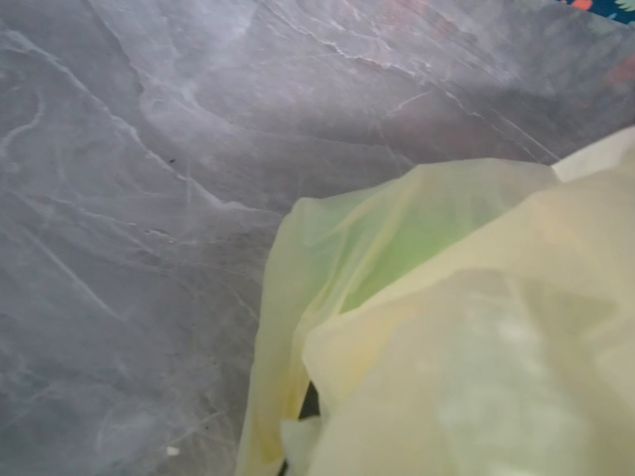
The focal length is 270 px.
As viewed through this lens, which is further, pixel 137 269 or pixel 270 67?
pixel 270 67

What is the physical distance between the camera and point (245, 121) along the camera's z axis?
0.609 feet

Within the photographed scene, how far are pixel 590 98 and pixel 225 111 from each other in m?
0.40

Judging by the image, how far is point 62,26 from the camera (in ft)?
0.57

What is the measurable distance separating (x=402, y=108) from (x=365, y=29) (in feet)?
0.25

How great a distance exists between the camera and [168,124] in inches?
6.82

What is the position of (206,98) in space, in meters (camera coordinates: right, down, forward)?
(-0.074, -0.088, 0.184)

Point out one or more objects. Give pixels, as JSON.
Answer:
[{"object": "bag", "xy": [497, 329]}]

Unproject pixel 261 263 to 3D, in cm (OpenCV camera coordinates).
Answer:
(-3.4, 1.5, 16.5)

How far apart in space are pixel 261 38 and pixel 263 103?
2.14 inches

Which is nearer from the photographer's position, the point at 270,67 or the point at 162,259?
the point at 162,259

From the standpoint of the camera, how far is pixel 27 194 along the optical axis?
14.6cm

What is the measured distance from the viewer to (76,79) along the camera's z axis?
167 millimetres

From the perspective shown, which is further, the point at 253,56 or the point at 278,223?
the point at 253,56

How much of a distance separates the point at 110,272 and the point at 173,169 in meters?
0.06

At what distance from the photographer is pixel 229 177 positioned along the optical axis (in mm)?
174

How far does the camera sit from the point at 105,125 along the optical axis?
0.539 ft

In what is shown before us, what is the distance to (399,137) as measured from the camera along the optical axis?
0.21 m
